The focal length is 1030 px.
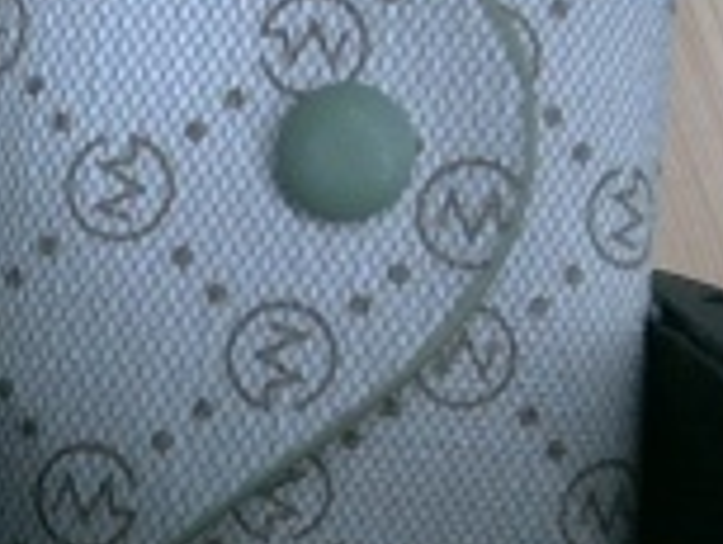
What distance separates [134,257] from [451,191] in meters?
0.03

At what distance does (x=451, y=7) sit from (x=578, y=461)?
0.123 feet

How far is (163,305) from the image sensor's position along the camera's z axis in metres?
0.08

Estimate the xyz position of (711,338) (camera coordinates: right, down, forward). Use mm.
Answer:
(27, 5, 86)

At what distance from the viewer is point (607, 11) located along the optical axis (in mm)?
83

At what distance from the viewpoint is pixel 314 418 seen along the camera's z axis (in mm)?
82

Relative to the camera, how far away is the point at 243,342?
0.263 feet

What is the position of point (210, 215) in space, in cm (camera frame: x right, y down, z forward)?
(-1.2, -0.4, 7.9)

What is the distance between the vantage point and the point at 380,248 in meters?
0.08

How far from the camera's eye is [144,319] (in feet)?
0.26

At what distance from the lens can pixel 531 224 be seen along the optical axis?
0.272ft

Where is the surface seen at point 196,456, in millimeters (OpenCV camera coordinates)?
(-13, 15, 81)

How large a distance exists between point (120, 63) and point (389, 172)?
0.073ft

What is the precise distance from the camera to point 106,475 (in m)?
0.08

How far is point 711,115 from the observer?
0.29 m

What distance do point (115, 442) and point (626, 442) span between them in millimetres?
42

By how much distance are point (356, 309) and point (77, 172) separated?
2.4cm
